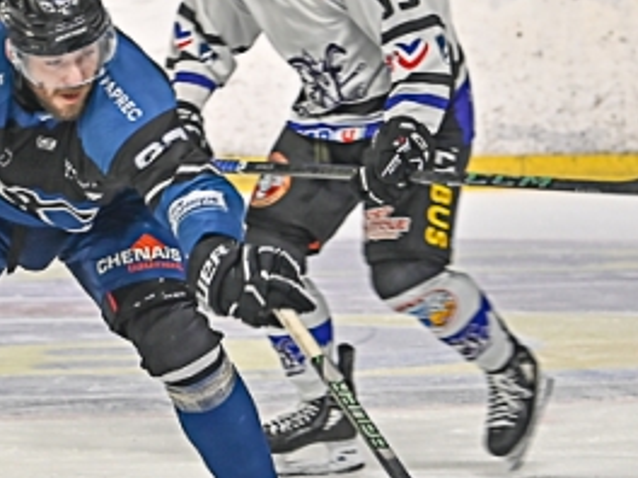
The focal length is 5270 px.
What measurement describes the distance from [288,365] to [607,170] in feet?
29.4

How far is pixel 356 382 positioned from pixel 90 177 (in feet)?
13.7

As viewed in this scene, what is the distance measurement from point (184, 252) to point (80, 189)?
0.26m

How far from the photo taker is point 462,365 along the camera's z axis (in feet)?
38.9

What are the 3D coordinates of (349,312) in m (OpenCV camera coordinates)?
(0.08, 0.19, 13.42)

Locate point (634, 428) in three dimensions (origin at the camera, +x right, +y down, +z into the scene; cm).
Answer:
(61, 37, 1015)

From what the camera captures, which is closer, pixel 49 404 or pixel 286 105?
pixel 49 404

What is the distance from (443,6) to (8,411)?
1666mm

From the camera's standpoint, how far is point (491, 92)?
62.3 ft

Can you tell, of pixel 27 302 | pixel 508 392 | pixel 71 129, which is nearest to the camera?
pixel 71 129

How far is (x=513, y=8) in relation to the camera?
62.1ft

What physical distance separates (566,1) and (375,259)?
939 centimetres

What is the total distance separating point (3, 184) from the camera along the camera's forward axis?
730 centimetres

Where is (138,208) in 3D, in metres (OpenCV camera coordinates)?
(-0.26, -0.04, 7.66)

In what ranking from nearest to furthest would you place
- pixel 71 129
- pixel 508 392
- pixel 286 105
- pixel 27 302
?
pixel 71 129
pixel 508 392
pixel 27 302
pixel 286 105

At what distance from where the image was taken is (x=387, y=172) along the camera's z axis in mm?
8837

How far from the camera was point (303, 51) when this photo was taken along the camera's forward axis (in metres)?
9.63

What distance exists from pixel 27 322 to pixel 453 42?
3998mm

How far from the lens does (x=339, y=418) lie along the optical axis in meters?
9.70

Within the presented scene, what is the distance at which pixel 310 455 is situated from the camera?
9703 millimetres

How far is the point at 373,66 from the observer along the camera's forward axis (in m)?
9.60

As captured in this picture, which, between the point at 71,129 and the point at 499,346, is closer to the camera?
the point at 71,129
